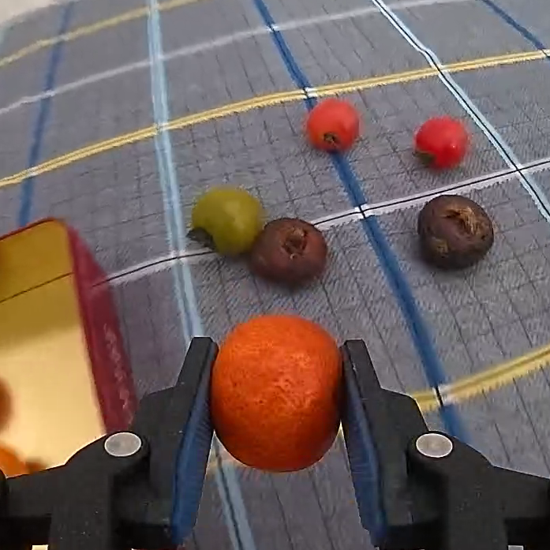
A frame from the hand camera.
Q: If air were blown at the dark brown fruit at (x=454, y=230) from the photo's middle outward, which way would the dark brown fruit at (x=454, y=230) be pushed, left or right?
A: right
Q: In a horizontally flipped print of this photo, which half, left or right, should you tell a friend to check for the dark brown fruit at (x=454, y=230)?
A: left
